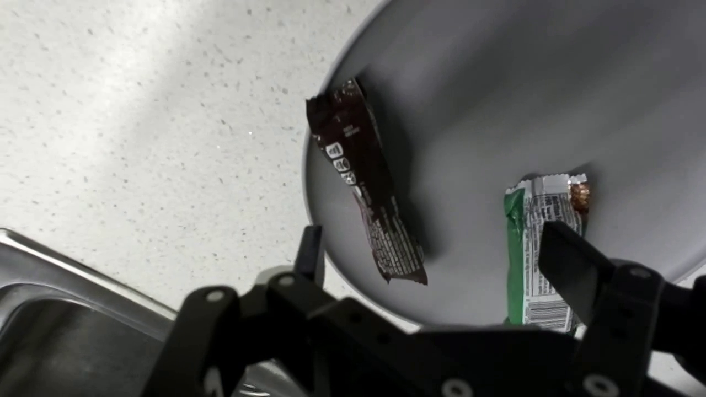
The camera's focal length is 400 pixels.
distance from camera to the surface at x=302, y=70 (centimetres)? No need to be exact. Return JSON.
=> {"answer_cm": 21}
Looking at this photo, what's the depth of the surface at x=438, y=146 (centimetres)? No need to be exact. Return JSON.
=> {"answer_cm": 23}
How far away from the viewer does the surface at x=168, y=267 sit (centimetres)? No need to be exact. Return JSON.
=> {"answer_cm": 30}
